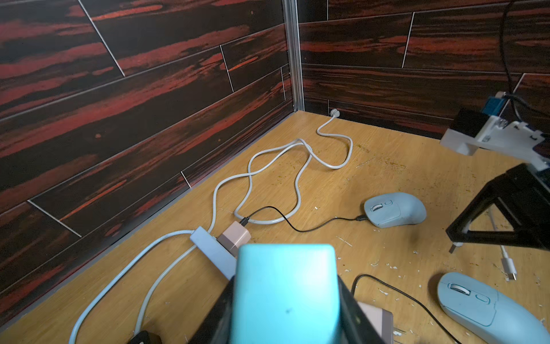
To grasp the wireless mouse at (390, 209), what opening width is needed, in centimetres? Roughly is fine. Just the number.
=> 6
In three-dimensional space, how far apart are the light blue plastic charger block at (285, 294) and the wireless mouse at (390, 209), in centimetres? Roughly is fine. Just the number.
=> 34
